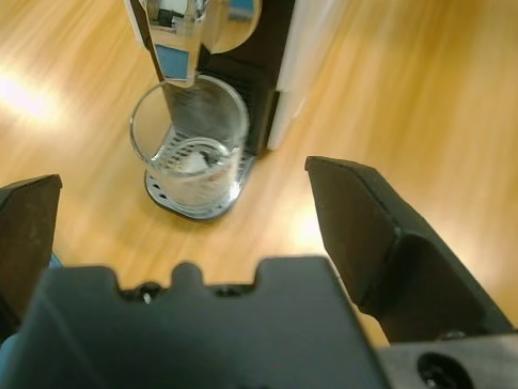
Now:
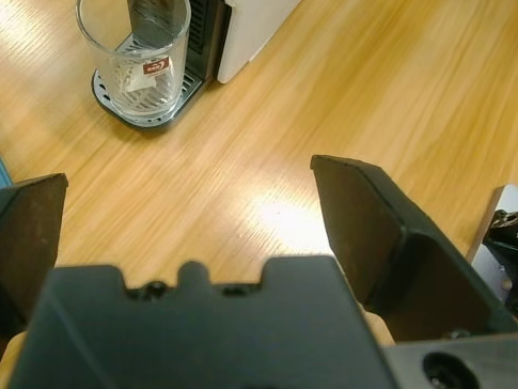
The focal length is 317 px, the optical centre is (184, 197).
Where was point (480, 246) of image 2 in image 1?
out of view
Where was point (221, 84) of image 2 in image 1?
[271, 151]
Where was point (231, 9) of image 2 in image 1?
[280, 93]
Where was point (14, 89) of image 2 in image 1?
[70, 202]
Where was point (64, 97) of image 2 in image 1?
[118, 200]
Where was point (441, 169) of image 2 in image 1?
out of view
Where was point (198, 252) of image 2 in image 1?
hidden
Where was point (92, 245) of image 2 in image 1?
hidden
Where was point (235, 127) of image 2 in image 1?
[299, 192]
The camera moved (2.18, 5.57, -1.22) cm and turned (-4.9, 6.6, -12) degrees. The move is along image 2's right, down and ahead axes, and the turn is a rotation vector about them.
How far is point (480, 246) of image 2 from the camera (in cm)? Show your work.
Same point in image 1: out of view, so can't triangulate
Depth ~ 27.7 cm
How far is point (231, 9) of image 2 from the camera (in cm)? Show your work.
Same point in image 1: (280, 93)
Lens distortion: small
Without the rotation = (280, 93) rotated by (4.9, -6.6, 12) degrees = (266, 85)
Shift in y = 85 - 9 = 76 px
Pixels from centre = 85 - 197 = -112 px
Depth = (focal length * move down - pixels from centre * move ahead) / shift = (317 * 5.57 - (-112) * (-1.22)) / 76 = (1765.69 - 136.64) / 76 = 1629.05 / 76 = 21.4 cm
